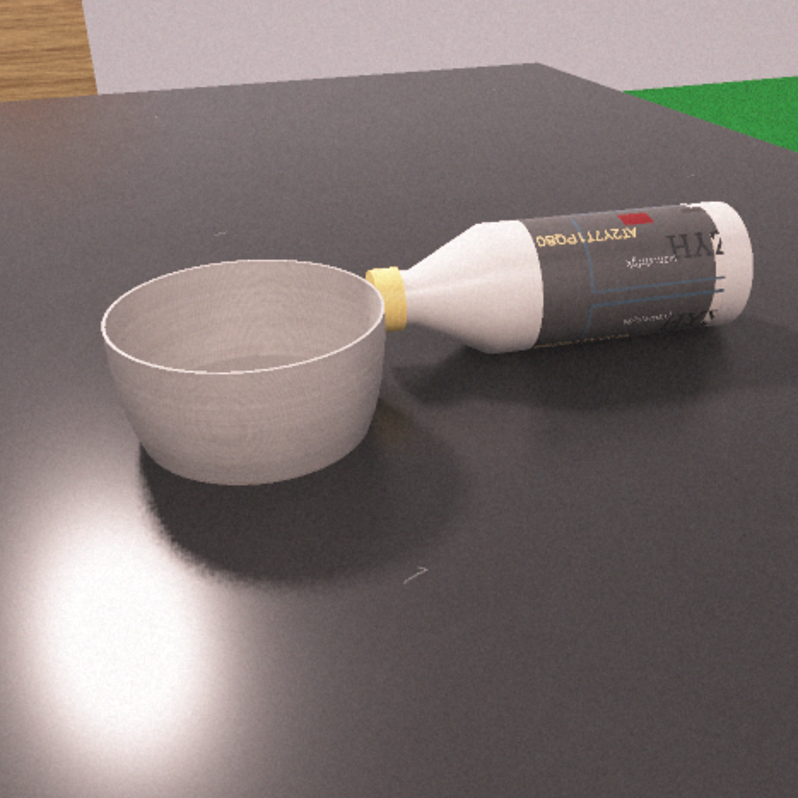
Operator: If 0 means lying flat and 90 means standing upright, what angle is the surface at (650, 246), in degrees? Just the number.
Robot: 45
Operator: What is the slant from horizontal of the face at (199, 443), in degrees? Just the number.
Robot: 81
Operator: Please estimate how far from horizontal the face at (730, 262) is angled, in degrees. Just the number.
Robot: 66
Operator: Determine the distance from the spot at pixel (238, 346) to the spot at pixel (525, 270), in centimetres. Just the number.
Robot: 13.9
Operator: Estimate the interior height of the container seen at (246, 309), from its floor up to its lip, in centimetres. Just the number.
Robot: 4.6
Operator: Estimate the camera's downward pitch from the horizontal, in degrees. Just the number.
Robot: 29
